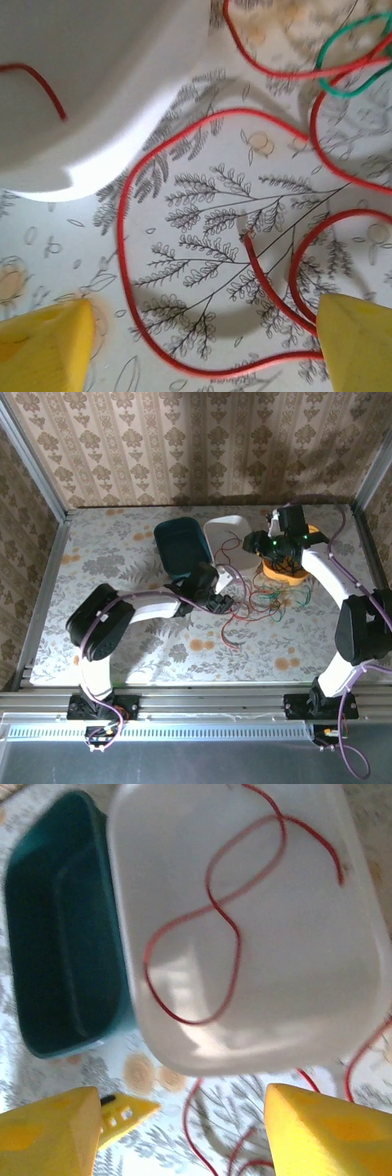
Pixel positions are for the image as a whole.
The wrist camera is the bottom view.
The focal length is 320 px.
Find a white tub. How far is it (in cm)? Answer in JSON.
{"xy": [299, 996], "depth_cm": 22.9}
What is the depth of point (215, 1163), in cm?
26.3
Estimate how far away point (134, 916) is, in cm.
25.4
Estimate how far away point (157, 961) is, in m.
0.260
